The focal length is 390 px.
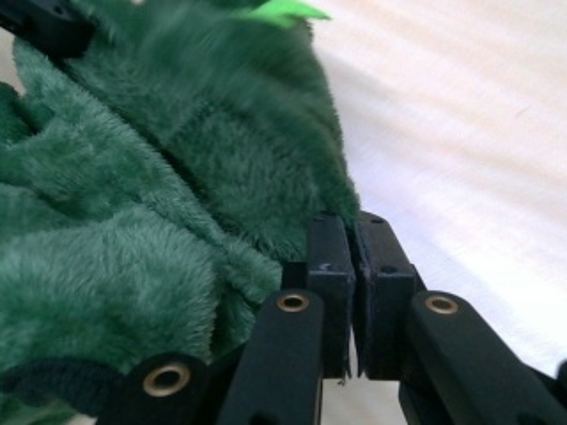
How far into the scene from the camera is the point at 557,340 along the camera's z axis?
0.13 m

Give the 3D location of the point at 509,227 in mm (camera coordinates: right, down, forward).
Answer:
(88, 6, 145)

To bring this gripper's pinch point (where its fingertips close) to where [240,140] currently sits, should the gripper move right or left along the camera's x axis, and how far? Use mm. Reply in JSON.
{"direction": "left", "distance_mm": 30}

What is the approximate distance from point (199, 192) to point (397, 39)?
0.13 meters

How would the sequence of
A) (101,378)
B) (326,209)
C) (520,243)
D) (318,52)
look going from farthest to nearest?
(318,52) > (520,243) > (326,209) > (101,378)

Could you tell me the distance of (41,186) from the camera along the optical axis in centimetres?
13.2

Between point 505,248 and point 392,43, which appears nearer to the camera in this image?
point 505,248

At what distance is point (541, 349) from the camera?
12.6 centimetres

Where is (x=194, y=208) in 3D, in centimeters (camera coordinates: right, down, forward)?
(-2.8, -0.1, 12.3)

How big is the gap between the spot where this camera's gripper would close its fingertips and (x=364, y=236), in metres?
0.02

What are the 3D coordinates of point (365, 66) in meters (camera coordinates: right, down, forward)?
(0.041, -0.072, 0.188)

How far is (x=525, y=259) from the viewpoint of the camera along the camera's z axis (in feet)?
0.46

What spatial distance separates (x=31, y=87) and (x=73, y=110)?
29 mm

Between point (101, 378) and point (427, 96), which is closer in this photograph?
point (101, 378)

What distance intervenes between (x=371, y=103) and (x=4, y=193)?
14.6 centimetres

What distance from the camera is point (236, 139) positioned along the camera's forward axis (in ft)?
0.42

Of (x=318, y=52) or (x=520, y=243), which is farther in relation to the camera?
(x=318, y=52)

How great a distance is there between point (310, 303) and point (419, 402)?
1.01 inches

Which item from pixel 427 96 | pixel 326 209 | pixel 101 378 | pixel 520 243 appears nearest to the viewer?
pixel 101 378

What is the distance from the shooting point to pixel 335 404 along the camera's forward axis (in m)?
0.13

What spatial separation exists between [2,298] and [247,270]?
63mm

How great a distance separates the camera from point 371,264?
3.09 inches

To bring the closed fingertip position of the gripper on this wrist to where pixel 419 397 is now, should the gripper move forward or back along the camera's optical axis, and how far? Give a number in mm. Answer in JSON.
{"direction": "back", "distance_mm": 44}

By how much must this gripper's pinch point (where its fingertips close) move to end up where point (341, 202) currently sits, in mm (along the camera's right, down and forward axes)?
(2, -9, 5)

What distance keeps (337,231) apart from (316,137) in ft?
0.12

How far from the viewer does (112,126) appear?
0.13m

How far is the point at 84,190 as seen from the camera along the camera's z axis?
0.441ft
